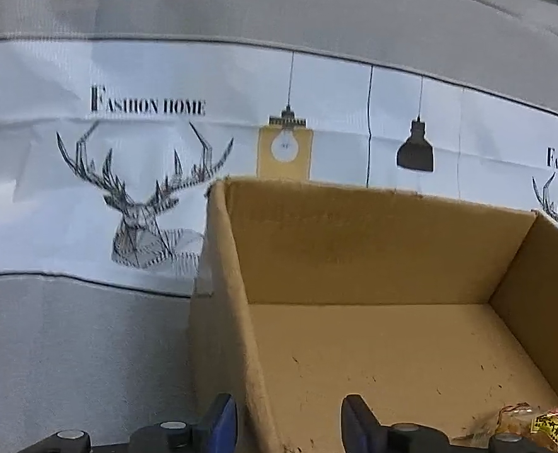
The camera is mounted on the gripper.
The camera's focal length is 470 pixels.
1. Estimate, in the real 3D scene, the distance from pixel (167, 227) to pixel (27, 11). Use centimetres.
roughly 28.2 cm
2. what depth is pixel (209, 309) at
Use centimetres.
Looks like 23.1 cm.
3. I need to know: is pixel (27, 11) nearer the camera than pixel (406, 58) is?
Yes.
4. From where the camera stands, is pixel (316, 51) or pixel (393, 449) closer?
Going with pixel (393, 449).
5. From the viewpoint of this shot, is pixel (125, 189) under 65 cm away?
Yes.
